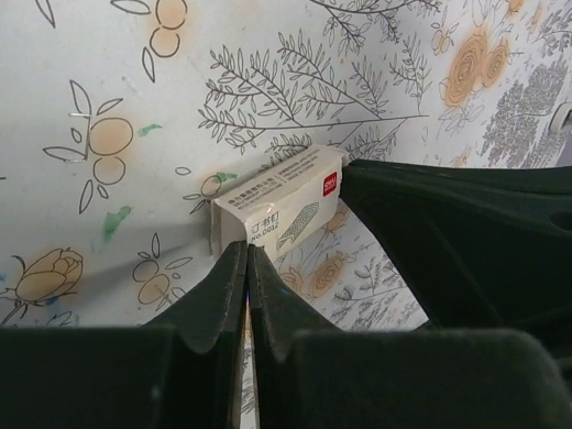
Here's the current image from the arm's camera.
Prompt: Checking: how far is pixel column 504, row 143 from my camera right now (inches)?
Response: Around 14.4 in.

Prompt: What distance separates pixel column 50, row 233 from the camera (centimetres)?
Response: I'd say 11.2 cm.

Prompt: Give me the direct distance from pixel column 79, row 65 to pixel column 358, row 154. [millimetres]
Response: Looks like 138 mm.

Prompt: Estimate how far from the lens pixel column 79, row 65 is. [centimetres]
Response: Looks like 9.8 cm.

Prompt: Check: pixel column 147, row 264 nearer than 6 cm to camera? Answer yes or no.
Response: no

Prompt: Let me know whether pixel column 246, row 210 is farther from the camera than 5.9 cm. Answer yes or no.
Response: yes

